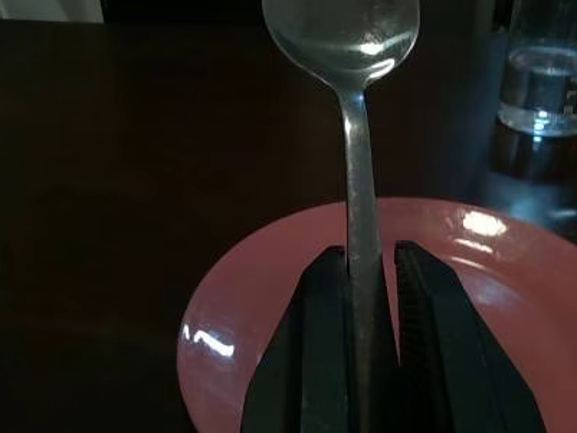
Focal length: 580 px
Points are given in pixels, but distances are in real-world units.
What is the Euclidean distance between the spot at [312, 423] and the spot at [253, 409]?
0.3 inches
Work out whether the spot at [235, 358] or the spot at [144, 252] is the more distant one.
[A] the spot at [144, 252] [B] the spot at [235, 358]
A
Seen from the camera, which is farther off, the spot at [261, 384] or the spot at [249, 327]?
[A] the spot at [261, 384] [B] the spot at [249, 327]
B
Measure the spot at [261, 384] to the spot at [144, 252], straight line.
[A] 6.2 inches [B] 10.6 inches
B
